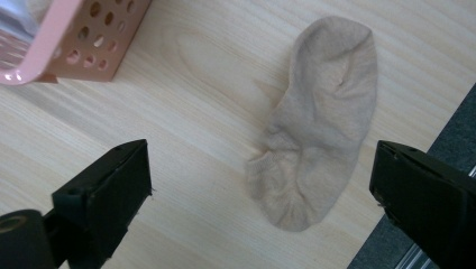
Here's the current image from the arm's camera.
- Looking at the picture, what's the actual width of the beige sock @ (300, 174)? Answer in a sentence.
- My estimate is 7 centimeters.
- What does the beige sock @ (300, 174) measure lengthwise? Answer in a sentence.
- My estimate is 17 centimeters.
